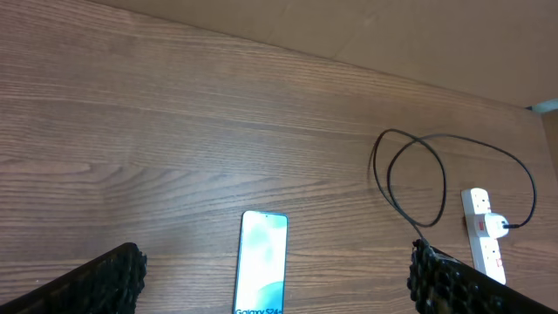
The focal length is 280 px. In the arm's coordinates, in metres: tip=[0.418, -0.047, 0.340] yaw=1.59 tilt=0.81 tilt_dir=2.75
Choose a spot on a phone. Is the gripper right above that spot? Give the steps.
Phone: pixel (262, 251)
Spot straight below the gripper: (182, 240)
Error right in the image ≈ 0.119 m
Error up in the image ≈ -0.015 m
Image right, in the arm's axes = (cos(yaw), sin(yaw)) = (cos(1.59), sin(1.59)) = (-0.019, 1.000)
Image up, in the arm's axes = (-sin(yaw), cos(yaw)) = (-1.000, -0.019)
Move = error right * image right + error up * image up = 0.119 * (-0.019, 1.000) + (-0.015) * (-1.000, -0.019) = (0.013, 0.119) m
Target = tip + move = (0.418, -0.047) + (0.013, 0.119) = (0.431, 0.072) m
Distance to move = sqrt(0.013^2 + 0.119^2) = 0.120 m
Lined up (within 0.02 m)? 0.120 >= 0.02, so no
